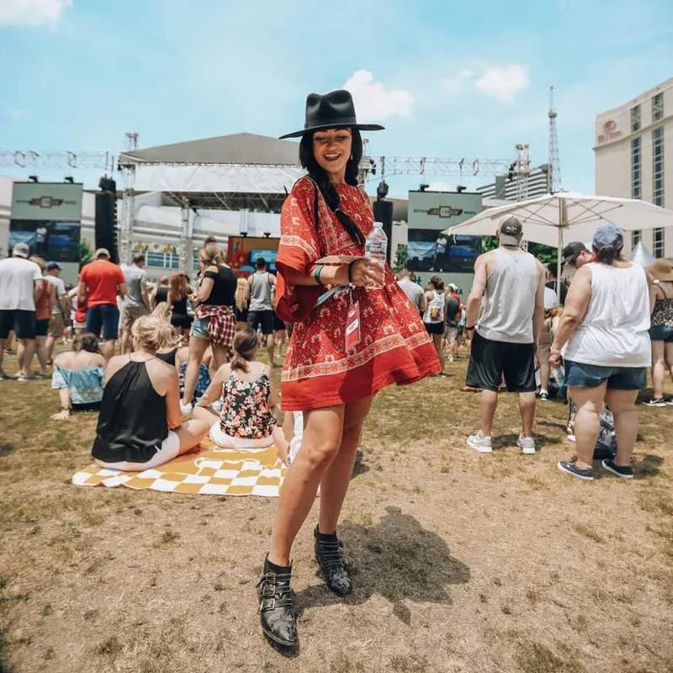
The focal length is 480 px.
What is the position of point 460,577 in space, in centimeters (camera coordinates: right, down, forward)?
(53, 103, 203)

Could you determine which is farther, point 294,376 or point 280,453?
point 280,453

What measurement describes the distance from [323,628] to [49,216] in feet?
123

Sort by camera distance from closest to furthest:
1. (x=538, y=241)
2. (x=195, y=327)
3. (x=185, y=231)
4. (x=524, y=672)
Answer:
(x=524, y=672) → (x=195, y=327) → (x=538, y=241) → (x=185, y=231)

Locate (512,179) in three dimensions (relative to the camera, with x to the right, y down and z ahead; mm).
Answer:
(9423, -8388, 25500)

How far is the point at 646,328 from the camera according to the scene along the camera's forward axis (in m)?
3.20

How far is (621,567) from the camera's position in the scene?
2152 mm

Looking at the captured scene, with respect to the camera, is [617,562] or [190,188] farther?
[190,188]

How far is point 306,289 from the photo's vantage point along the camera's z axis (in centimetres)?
165

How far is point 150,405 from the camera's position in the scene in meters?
3.22

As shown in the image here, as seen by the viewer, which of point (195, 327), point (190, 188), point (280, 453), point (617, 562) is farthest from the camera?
point (190, 188)

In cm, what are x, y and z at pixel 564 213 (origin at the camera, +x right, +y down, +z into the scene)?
(344, -186, 721)

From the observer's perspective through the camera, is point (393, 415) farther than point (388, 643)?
Yes

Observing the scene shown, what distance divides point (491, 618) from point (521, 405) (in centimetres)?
238

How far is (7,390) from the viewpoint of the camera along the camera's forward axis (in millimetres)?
5773

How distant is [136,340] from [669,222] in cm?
693

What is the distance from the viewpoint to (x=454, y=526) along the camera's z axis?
253 centimetres

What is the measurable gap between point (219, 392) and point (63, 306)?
564 cm

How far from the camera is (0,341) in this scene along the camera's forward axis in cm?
649

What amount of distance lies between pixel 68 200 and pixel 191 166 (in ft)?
46.2

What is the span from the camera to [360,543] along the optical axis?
229 cm

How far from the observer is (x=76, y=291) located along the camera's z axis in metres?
7.91

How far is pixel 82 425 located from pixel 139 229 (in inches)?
1235
